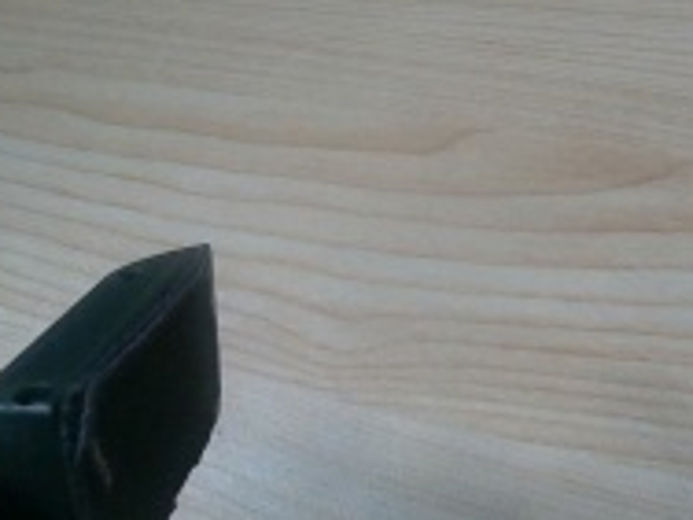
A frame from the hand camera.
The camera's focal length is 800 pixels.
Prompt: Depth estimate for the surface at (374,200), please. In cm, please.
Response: about 18.6 cm

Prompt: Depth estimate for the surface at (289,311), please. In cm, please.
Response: about 16.5 cm

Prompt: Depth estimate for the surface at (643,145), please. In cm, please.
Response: about 18.9 cm

